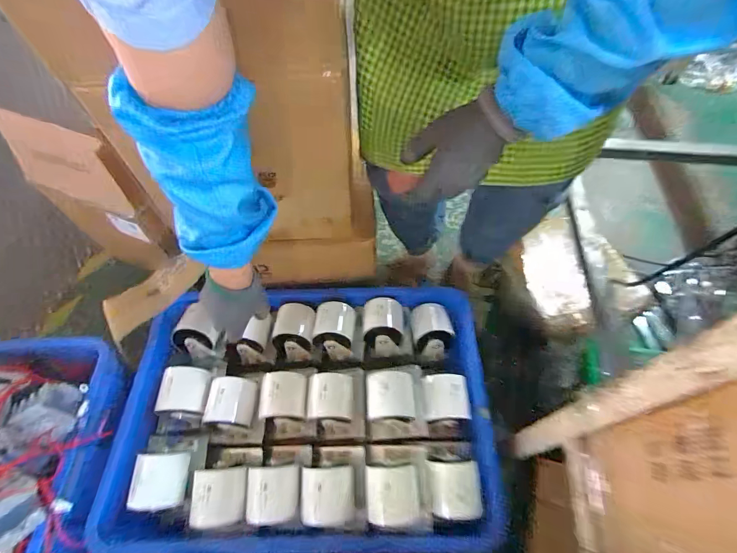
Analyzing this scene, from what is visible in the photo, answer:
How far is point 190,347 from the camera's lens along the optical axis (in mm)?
672

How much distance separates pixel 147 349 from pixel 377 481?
0.476 metres

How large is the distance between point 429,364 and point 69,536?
61.5cm

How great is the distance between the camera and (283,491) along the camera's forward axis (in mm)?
548

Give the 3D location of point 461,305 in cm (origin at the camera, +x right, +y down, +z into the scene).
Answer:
(18.1, 5.7, 69.3)

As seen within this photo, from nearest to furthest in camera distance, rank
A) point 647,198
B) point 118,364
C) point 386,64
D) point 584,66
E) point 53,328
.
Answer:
point 584,66 → point 386,64 → point 118,364 → point 53,328 → point 647,198

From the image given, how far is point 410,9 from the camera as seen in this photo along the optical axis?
0.435 metres

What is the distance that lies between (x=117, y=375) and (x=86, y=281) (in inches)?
18.54

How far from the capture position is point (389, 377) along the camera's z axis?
1.950 feet

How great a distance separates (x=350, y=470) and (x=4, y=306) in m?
1.368

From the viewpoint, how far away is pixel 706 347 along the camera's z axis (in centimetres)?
24.5

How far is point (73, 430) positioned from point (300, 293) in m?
0.433

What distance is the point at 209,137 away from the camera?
1.035 feet

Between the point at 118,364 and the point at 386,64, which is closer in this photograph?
the point at 386,64

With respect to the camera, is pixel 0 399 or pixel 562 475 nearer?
pixel 562 475

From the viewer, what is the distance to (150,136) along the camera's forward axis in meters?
0.300

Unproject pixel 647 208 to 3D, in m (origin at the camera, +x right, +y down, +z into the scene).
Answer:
(0.878, -0.215, 1.120)

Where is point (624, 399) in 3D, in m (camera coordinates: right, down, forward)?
(0.236, 0.114, 0.328)

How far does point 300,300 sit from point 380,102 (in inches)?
16.10

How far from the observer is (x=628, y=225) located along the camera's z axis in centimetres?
113.4

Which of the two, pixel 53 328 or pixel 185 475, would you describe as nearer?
pixel 185 475

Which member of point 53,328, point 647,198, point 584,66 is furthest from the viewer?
point 647,198

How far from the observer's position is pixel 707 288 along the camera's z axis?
0.869 m
